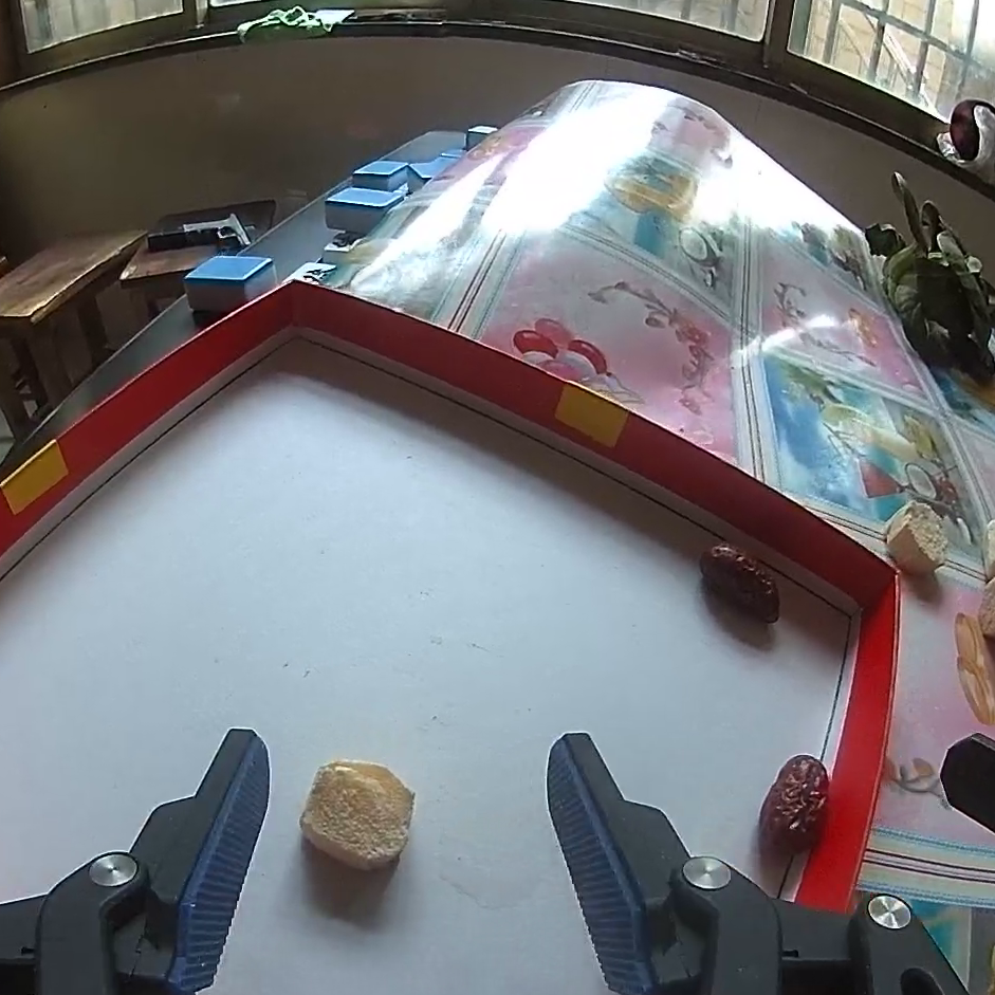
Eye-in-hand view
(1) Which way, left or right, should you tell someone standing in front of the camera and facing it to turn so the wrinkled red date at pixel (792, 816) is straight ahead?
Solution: Left.
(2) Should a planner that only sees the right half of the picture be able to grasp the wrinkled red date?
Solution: Yes.
